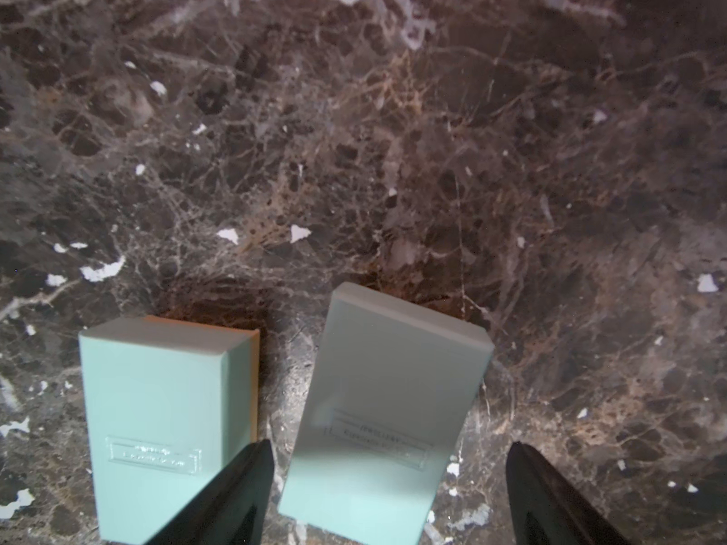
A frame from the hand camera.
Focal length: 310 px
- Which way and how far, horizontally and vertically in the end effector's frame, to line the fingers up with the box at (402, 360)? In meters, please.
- Right: 0.004 m, up: 0.025 m
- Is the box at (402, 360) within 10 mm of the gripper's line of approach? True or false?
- False
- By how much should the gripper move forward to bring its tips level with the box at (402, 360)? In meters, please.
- Approx. 0.011 m
